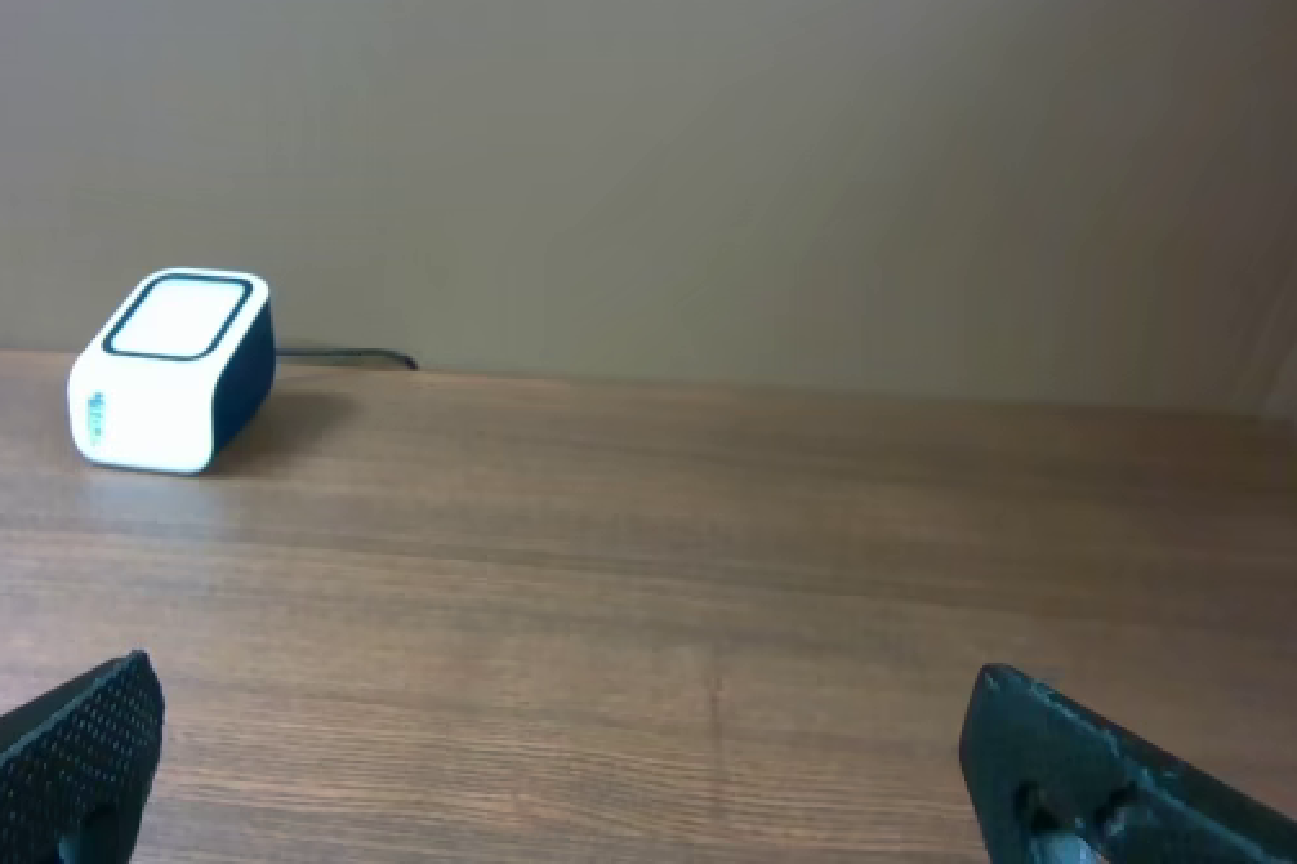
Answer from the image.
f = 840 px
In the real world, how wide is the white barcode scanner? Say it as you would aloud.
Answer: Twelve centimetres
